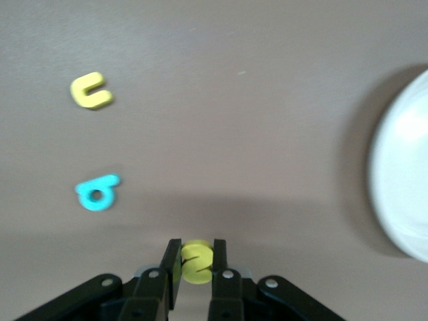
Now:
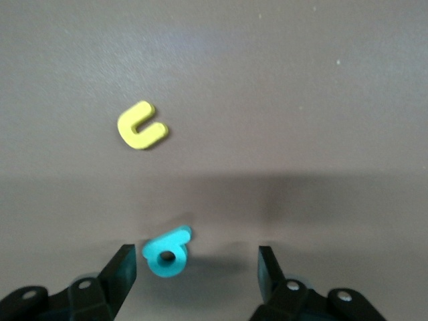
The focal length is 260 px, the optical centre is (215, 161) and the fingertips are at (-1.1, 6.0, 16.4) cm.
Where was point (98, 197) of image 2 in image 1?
[45, 141]
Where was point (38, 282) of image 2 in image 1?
out of view
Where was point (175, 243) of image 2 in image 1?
[104, 184]
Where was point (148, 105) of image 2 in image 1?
[99, 76]
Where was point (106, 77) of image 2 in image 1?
[67, 48]
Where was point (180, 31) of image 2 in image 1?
[132, 26]
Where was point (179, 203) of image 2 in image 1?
[113, 155]
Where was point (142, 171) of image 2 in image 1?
[86, 126]
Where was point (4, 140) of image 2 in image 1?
out of view
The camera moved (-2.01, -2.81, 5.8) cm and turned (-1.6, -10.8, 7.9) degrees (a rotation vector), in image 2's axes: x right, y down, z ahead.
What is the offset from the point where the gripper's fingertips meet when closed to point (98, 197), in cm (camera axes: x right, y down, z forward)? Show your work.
Same point in image 1: (45, 141)
Lens distortion: small
Without the rotation = (45, 141) rotated by (1.6, 10.8, -7.9) degrees = (106, 154)
Disparity in y = 154 - 197 = -43 px
Pixels from centre = 154 - 161 = -7 px
Depth = (focal length · move down - pixels from centre · move ahead) / disparity = (260 · (-2.81) - (-7) · 5.8) / (-43) = (-730.6 - (-40.6)) / (-43) = -690 / (-43) = 16.0 cm
Right of the camera = (x - centre x) · depth / focal length = (98 - 215) · 16.0 / 260 = -7.2 cm
Down from the camera = (y - centre y) · depth / focal length = (197 - 161) · 16.0 / 260 = 2.2 cm
Offset = (right, down, depth) - fingertips = (-7.2, 2.2, 16.0) - (-1.1, 6.0, 16.4) = (-6.1, -3.8, -0.4) cm
If I closed now, would that point be between the fingertips? no
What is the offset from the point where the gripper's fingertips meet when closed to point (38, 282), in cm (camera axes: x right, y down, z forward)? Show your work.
Same point in image 1: out of view, so can't triangulate
Estimated depth ≈ 16.9 cm
Right of the camera ≈ -11.7 cm
Down from the camera ≈ 8.0 cm
Offset = (right, down, depth) - fingertips = (-11.7, 8.0, 16.9) - (-1.1, 6.0, 16.4) = (-10.6, 2.0, 0.5) cm
If I closed now, would that point be between the fingertips? no
